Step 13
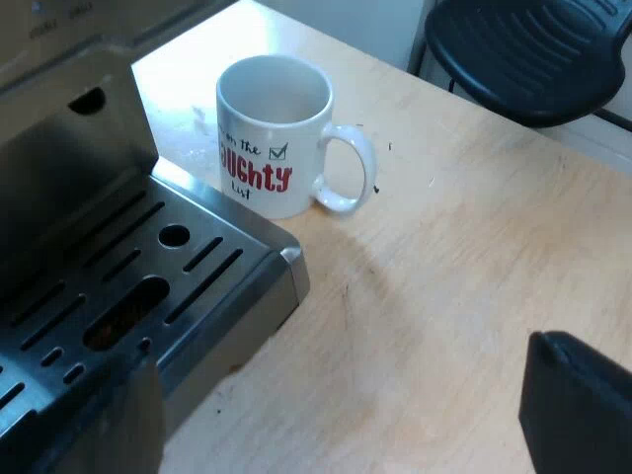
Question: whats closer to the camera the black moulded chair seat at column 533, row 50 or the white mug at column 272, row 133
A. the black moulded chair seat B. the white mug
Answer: B

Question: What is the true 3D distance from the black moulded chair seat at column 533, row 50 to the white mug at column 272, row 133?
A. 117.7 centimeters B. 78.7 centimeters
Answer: B

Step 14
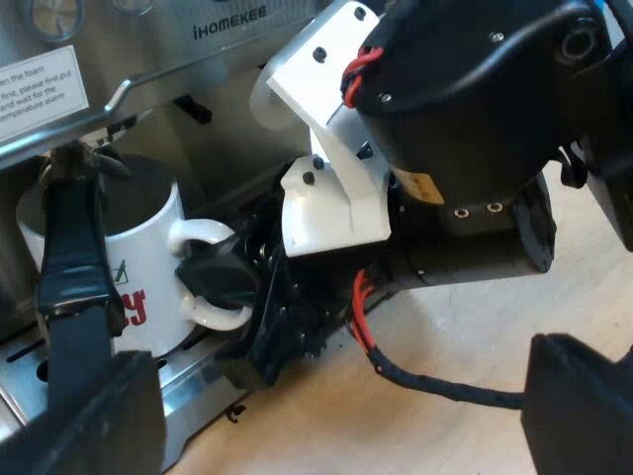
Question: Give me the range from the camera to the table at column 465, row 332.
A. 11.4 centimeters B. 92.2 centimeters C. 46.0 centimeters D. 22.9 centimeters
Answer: C

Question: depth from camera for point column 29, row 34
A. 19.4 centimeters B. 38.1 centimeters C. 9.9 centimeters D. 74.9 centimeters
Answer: A

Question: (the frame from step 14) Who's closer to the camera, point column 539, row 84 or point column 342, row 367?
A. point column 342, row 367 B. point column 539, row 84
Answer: B

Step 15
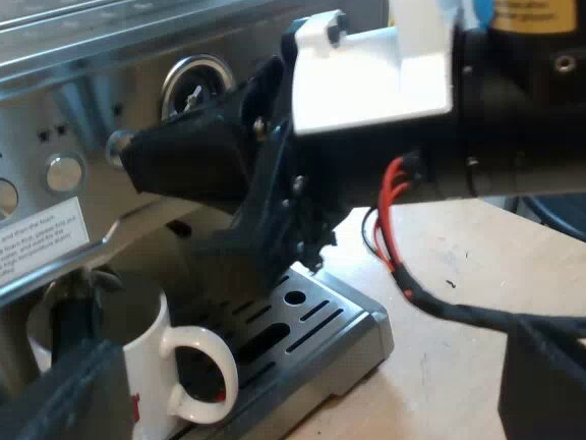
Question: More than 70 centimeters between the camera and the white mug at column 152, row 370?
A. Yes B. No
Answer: B

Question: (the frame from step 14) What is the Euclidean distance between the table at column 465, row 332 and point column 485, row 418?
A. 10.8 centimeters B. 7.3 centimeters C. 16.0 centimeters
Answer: B

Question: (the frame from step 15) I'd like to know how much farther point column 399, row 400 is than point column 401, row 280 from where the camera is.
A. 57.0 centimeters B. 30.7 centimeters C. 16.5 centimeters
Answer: B

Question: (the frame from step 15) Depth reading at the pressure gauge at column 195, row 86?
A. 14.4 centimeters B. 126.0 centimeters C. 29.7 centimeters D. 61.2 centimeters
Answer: C

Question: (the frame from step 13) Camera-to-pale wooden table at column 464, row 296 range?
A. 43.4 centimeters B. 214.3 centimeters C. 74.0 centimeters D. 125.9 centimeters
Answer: A

